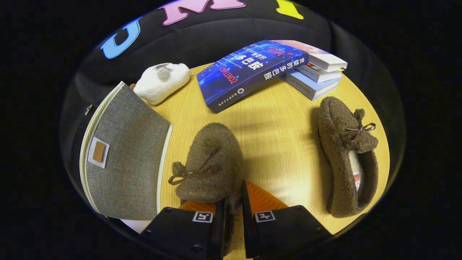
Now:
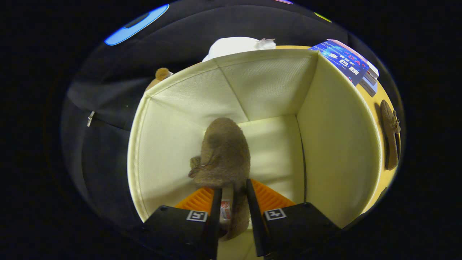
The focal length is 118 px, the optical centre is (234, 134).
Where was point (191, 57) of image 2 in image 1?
hidden
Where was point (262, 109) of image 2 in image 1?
hidden
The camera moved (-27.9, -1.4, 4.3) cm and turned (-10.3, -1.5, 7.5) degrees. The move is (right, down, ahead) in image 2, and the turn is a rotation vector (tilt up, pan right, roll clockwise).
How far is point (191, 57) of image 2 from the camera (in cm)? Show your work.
Match in image 1: hidden, so can't triangulate
Depth: about 37.5 cm
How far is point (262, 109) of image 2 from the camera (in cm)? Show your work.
Match in image 1: hidden, so can't triangulate
Depth: about 18.0 cm
